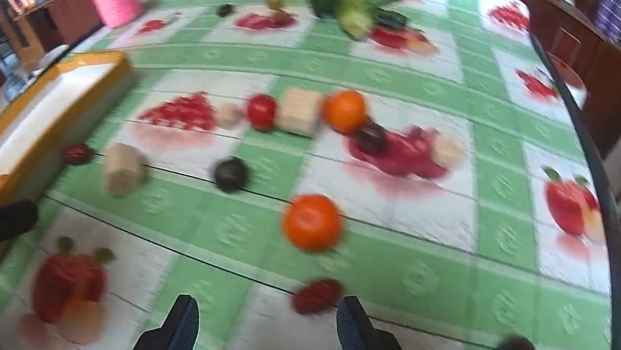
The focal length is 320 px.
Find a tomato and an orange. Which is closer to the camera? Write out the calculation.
Tomato: at (262, 108), depth: about 23.3 cm
Orange: at (313, 226), depth: about 17.6 cm
Comparison: 17.6 < 23.3
Closer: orange
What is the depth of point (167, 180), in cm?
24.1
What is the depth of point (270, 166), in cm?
23.4
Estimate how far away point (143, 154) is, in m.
0.260
